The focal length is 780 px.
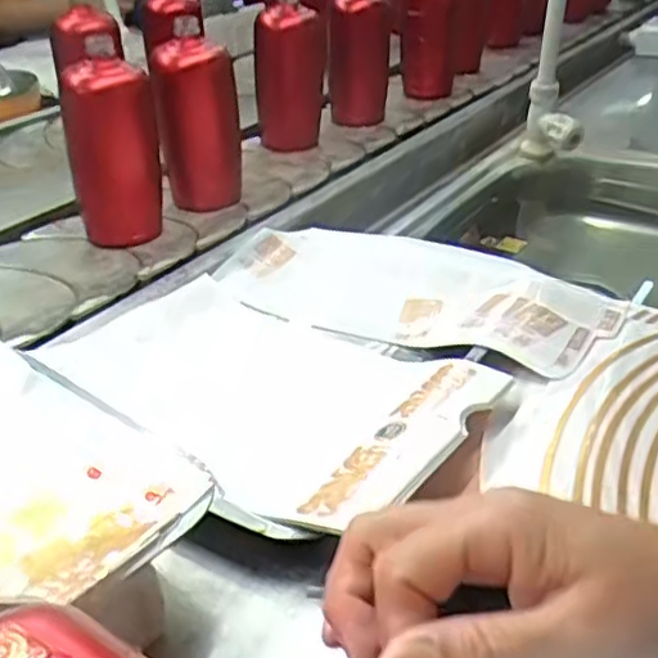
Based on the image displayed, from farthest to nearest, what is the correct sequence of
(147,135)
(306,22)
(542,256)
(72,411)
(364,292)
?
1. (542,256)
2. (306,22)
3. (147,135)
4. (364,292)
5. (72,411)

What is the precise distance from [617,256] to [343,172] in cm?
35.2

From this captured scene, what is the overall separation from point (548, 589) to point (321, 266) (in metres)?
0.529

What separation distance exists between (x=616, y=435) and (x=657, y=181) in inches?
22.11

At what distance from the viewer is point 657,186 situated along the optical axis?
0.950m

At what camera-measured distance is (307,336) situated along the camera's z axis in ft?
2.154

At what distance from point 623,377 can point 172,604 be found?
334 mm

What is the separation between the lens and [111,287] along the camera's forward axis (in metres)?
0.724

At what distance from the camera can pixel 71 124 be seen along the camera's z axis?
0.748 meters

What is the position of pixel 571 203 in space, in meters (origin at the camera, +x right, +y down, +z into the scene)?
(0.327, -0.169, 1.042)

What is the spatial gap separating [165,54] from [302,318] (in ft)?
1.102

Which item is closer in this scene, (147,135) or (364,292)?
(364,292)

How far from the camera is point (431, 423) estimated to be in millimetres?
491

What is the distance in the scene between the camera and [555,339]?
584 mm

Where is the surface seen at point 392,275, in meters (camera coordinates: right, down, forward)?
(0.056, -0.047, 0.685)

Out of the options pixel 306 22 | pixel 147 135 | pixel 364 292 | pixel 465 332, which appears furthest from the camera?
pixel 306 22

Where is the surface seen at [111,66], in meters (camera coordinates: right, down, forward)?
(-0.209, -0.252, 0.745)

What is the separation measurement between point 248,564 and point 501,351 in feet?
0.808

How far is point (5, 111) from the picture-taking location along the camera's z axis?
1.505 m

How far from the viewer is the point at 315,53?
36.56 inches

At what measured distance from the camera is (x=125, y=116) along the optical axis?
2.424ft

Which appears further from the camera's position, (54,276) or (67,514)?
(54,276)

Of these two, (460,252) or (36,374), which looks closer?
(36,374)
